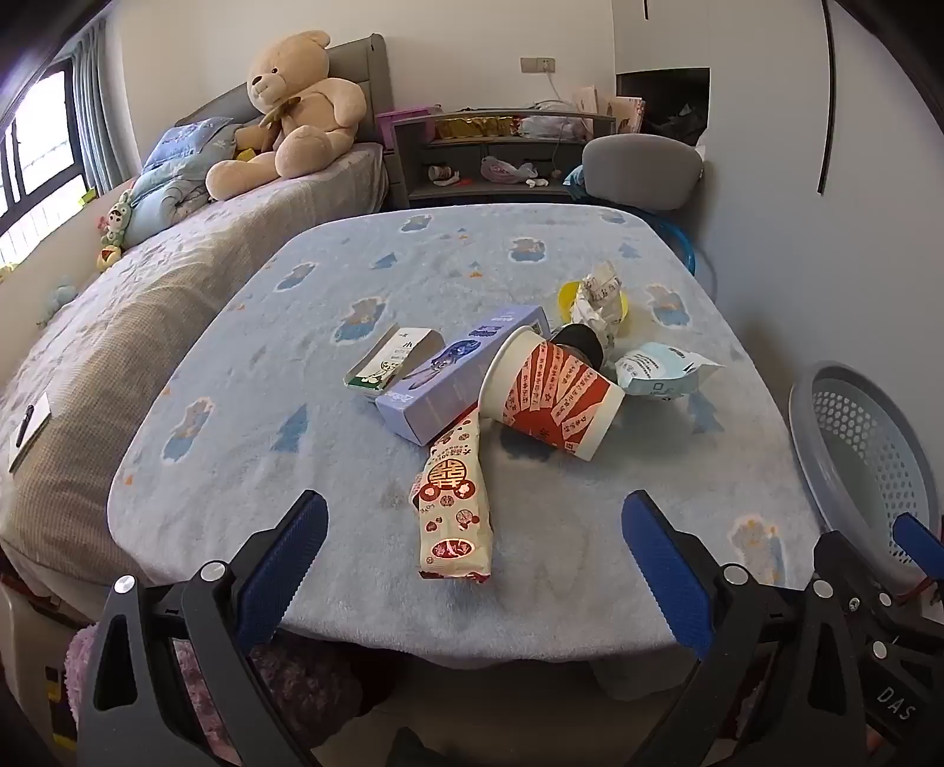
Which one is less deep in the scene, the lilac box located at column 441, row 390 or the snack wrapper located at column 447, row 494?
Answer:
snack wrapper
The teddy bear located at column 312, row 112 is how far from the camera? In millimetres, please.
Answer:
1047
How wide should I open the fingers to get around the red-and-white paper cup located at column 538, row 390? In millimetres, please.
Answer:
57
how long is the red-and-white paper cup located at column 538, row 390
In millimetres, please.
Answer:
80
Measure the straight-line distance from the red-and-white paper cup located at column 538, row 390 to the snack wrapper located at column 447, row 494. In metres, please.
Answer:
0.081
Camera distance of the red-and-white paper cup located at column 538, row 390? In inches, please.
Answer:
8.4
